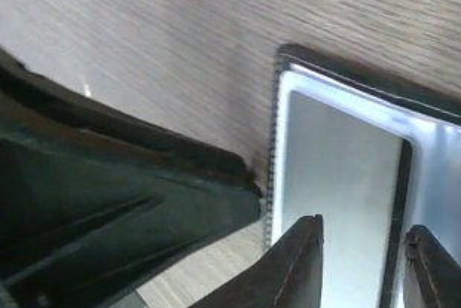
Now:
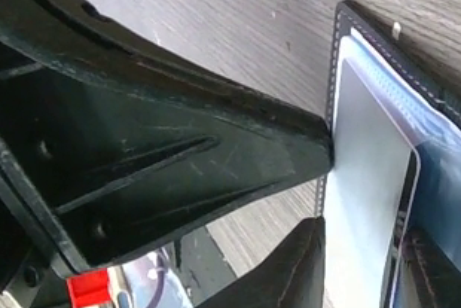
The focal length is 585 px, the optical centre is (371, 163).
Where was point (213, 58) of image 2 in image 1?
[176, 114]
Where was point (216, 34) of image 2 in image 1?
[184, 89]
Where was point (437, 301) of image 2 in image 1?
on the gripper
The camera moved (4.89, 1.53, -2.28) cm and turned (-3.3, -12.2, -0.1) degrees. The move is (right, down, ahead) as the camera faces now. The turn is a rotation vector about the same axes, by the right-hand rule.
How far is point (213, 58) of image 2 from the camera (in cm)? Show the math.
In image 1: (176, 114)
Lens distortion: small
Corrected for the turn = (176, 114) rotated by (3.3, 12.2, 0.1) degrees = (306, 83)
Parallax in x = 306 - 213 = 93 px
Pixels from centre = 306 - 371 = -65 px
Depth = (focal length · move right - pixels from centre · move ahead) / parallax = (585 · 4.89 - (-65) · (-2.28)) / 93 = (2860.65 - 148.2) / 93 = 2712.45 / 93 = 29.2 cm
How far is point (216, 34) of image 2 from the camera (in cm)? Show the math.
In image 1: (184, 89)
Lens distortion: small
Corrected for the turn = (184, 89) rotated by (3.3, 12.2, 0.1) degrees = (314, 58)
Parallax in x = 314 - 216 = 98 px
Pixels from centre = 314 - 371 = -57 px
Depth = (focal length · move right - pixels from centre · move ahead) / parallax = (585 · 4.89 - (-57) · (-2.28)) / 98 = (2860.65 - 129.96) / 98 = 2730.69 / 98 = 27.9 cm
